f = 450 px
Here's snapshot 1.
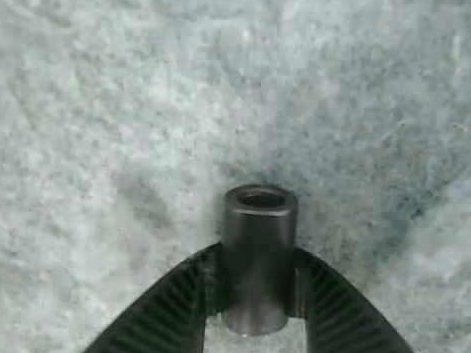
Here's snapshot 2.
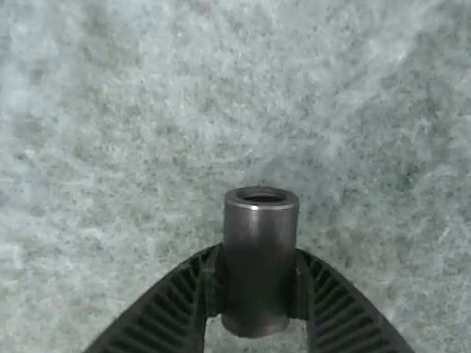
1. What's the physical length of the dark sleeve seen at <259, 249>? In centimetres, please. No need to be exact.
4 centimeters
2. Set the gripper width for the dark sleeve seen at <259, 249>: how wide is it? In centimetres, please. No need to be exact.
2 centimeters
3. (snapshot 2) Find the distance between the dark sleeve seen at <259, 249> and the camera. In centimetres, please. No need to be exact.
11 centimeters
